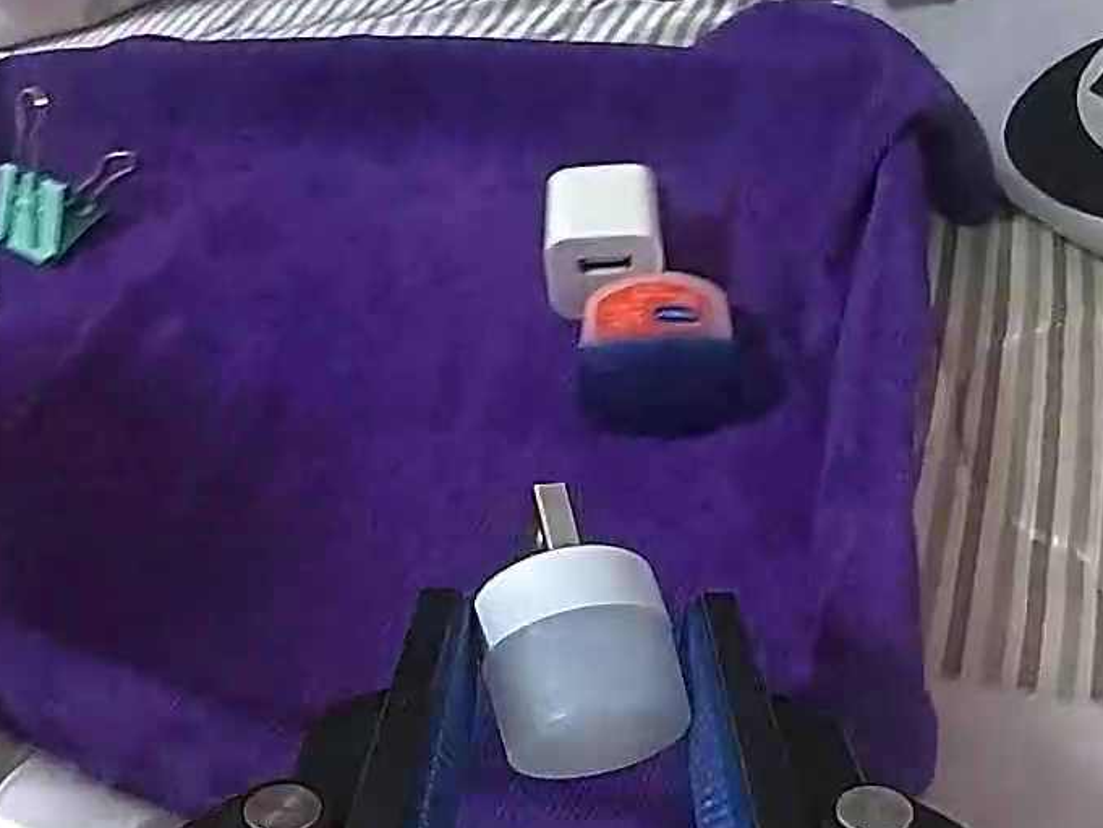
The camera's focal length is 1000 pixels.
Would a depth camera at this viewpoint give the white cylinder at pixel (580, 642) a greater depth reading than the white charger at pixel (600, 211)? -> no
If the two objects were slid sideways until they lined up along the camera's line of sight, which would block the other from view, the white charger or the white cylinder at pixel (580, 642)? -> the white cylinder
